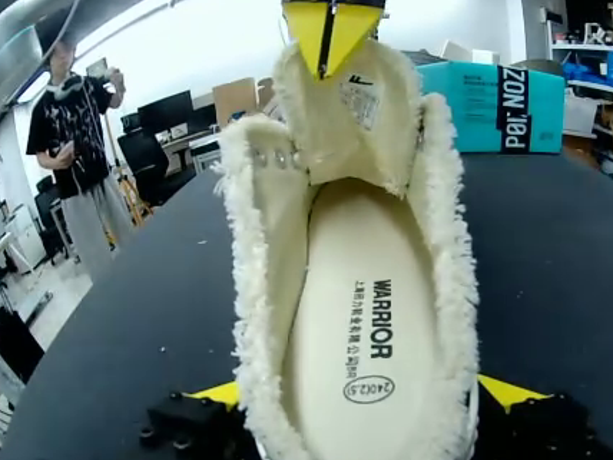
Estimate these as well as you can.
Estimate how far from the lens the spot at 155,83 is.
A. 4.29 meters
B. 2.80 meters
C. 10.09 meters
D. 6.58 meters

B

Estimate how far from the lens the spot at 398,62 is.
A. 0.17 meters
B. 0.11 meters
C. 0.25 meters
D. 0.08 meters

B

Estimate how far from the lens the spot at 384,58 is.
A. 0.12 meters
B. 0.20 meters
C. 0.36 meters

A

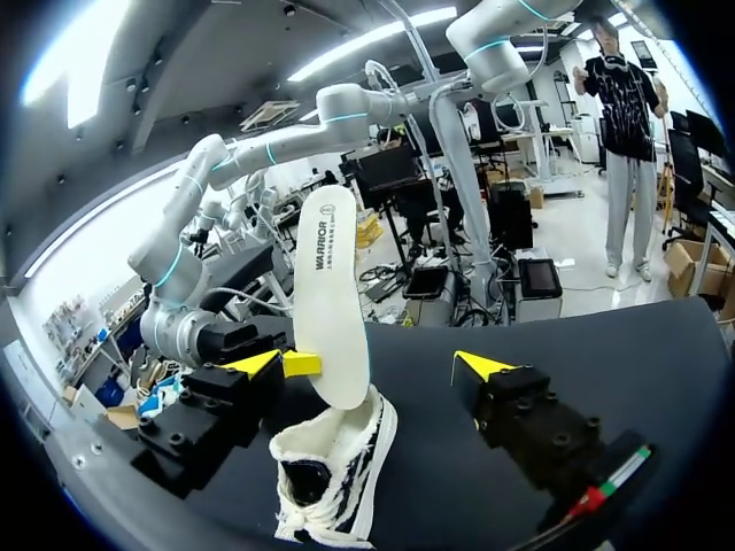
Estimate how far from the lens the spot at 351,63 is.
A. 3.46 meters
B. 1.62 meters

A

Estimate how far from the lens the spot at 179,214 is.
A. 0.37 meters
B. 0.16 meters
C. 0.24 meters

A

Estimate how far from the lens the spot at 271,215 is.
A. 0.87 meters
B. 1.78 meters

B

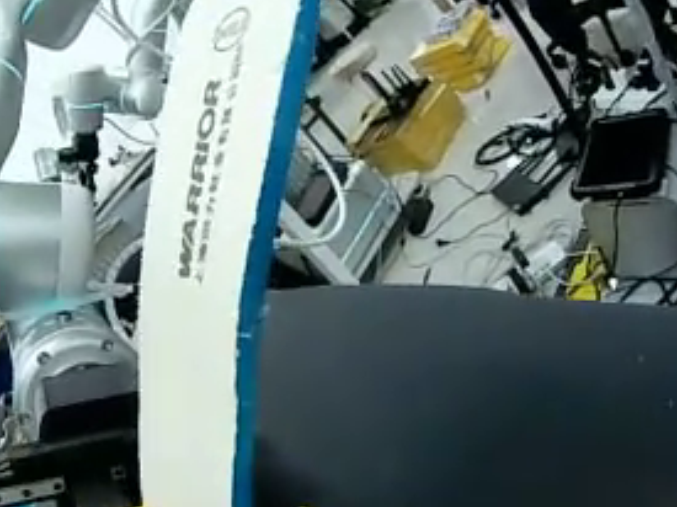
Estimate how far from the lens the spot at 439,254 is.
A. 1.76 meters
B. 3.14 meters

A

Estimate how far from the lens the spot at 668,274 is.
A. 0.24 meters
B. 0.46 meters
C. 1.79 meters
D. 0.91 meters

D

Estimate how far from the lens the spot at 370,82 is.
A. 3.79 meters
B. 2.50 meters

B

